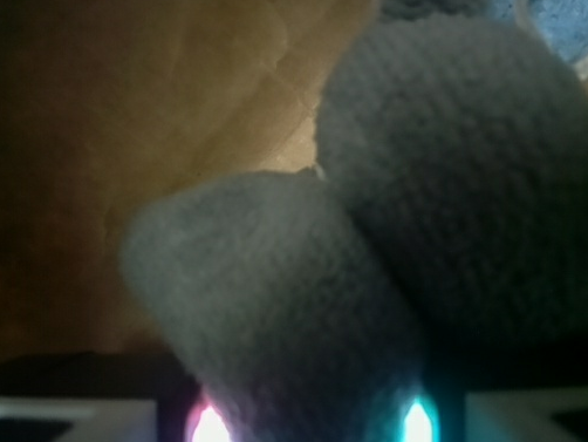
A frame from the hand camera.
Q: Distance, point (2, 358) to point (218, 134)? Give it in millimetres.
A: My estimate is 58 mm.
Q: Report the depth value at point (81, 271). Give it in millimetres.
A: 69 mm.
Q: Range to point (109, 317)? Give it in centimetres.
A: It's about 7.3 cm away.
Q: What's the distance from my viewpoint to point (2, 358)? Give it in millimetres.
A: Point (2, 358) sits about 67 mm away.
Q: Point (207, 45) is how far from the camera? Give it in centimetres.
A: Around 6.7 cm.
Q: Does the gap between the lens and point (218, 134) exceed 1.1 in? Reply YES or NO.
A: YES.
